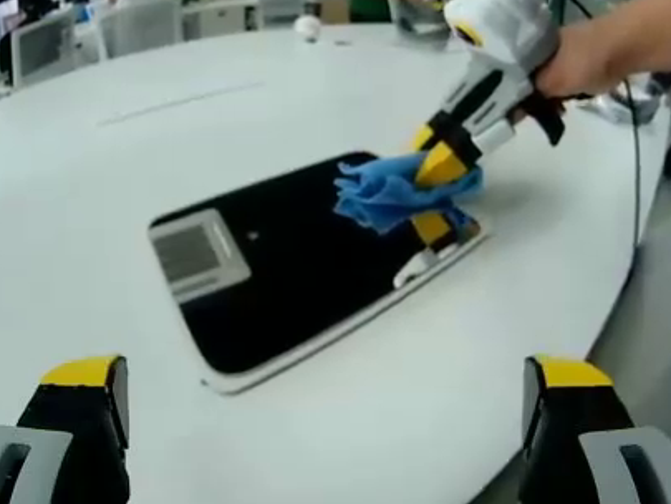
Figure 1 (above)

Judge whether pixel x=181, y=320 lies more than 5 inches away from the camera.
yes
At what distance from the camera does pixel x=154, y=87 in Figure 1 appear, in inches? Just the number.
21.0
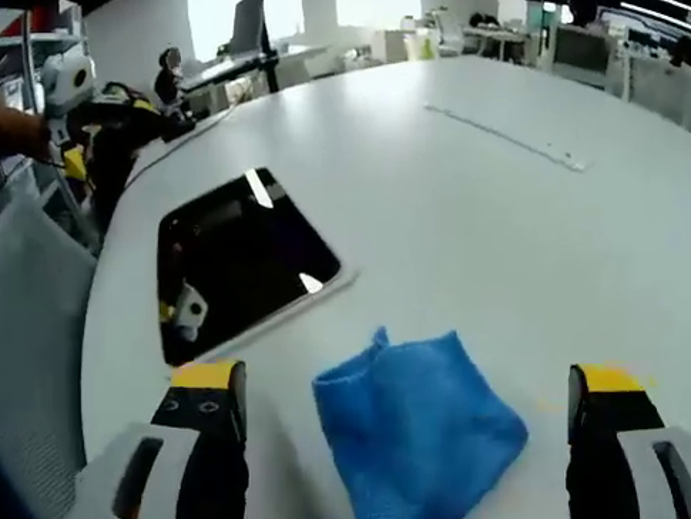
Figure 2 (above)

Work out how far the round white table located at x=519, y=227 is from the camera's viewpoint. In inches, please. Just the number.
8.7
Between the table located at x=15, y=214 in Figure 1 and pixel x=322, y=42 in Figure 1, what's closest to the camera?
table located at x=15, y=214 in Figure 1
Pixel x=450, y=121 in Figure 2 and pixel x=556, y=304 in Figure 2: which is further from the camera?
pixel x=450, y=121 in Figure 2
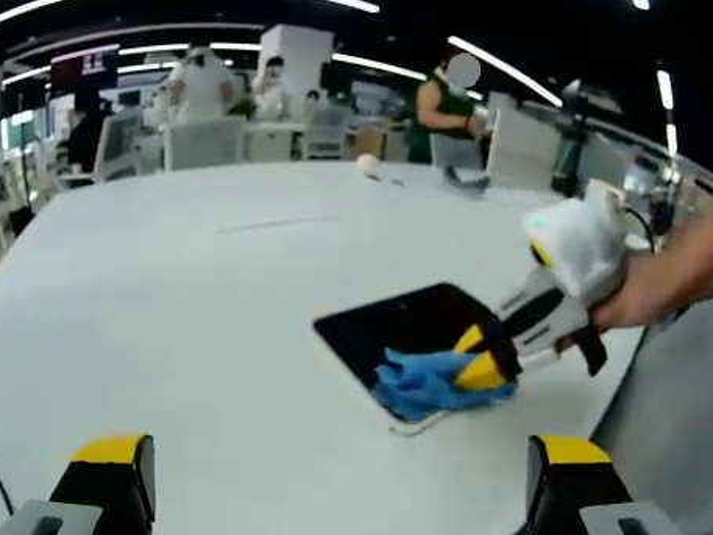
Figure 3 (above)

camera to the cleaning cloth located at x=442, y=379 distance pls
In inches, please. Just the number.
10.3
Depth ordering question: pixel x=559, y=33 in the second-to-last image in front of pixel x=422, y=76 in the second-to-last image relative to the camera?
no
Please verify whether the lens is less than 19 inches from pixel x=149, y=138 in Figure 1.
yes
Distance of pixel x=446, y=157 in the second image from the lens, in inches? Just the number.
12.6
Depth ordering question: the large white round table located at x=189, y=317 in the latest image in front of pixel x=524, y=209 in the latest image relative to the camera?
yes
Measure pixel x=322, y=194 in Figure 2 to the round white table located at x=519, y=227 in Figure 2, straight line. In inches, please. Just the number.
7.6
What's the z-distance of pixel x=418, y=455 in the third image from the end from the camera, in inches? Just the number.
6.0
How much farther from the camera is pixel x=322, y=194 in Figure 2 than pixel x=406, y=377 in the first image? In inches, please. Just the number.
4.7
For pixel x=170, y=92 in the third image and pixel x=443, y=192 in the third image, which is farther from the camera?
pixel x=170, y=92 in the third image
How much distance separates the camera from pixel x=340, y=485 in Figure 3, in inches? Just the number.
7.5
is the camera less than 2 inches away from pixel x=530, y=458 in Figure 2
no
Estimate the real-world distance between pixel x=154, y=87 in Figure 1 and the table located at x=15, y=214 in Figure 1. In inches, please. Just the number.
15.2
